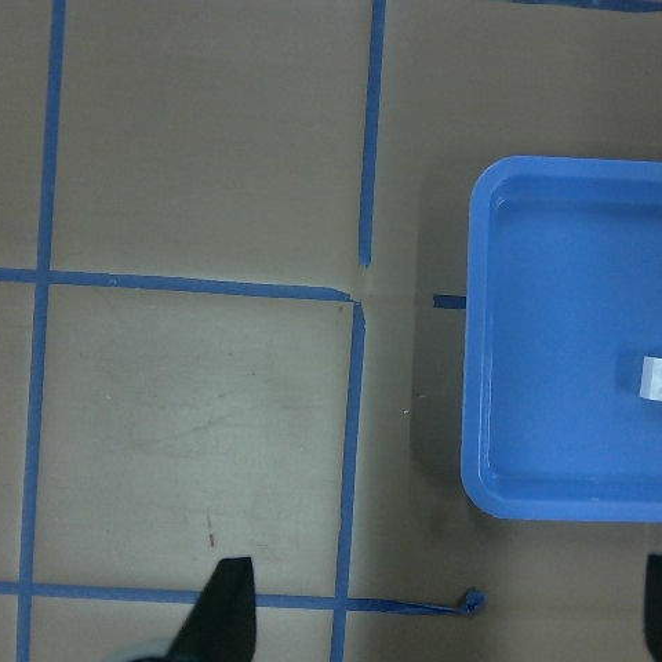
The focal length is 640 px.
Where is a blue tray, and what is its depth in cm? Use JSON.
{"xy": [607, 262], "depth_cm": 50.5}
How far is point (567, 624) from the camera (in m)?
0.510
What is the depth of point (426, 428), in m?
0.504
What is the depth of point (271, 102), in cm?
49.6
